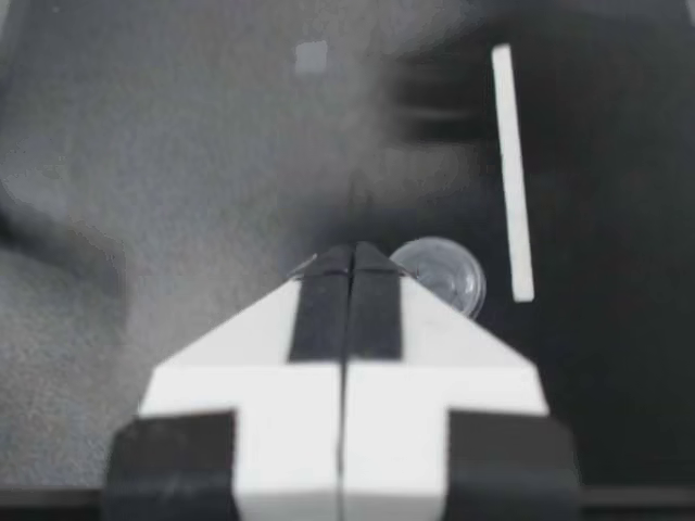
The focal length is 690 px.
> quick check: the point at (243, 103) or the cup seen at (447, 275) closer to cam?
cup seen at (447, 275)
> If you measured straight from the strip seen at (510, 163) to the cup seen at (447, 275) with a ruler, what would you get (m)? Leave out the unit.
0.067
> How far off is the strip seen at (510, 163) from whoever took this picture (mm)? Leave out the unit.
342
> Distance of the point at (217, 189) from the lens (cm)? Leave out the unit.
37.2
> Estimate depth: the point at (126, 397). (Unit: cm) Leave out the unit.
33.8
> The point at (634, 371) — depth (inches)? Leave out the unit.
11.6
